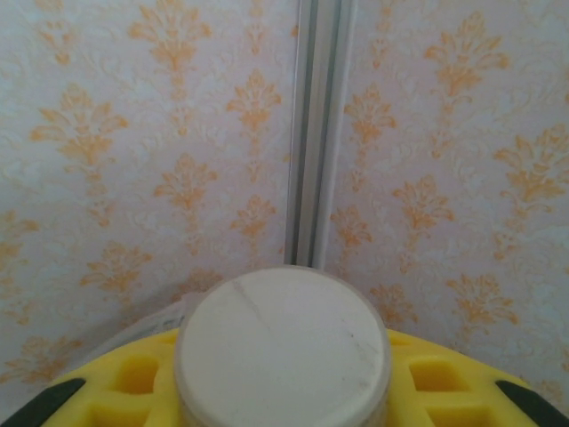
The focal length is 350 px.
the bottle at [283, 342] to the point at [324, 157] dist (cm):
31.0
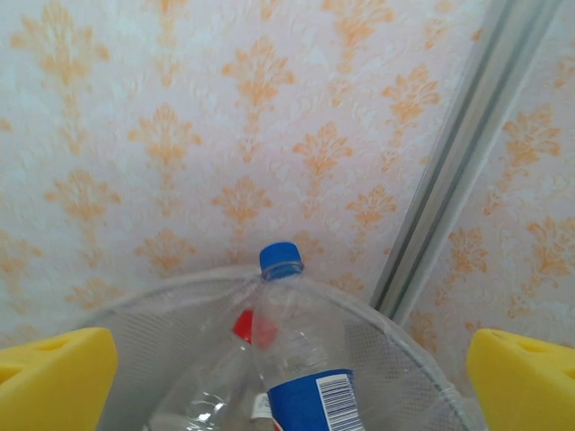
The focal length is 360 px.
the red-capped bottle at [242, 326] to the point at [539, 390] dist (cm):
22.8
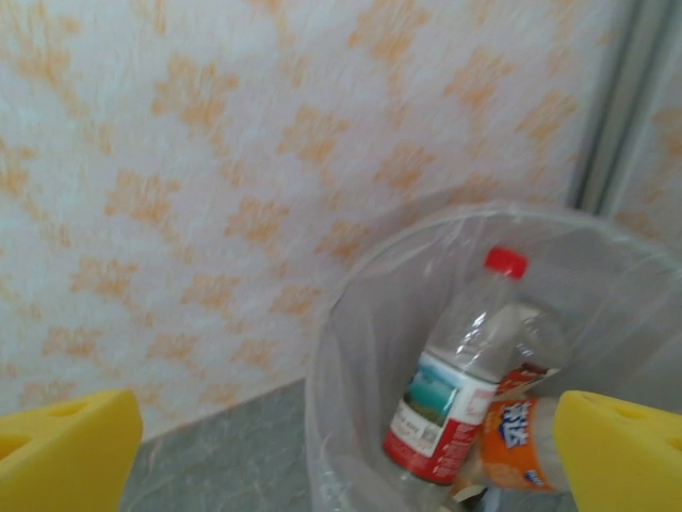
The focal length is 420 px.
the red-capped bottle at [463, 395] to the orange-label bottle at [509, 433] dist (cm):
5.3
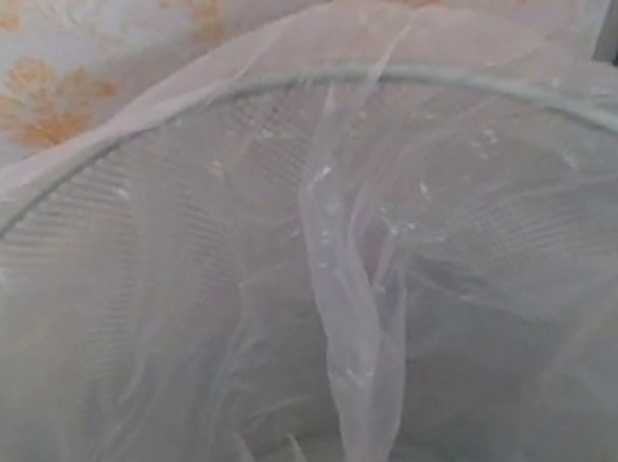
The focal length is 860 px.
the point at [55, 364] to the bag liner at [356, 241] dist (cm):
11.5
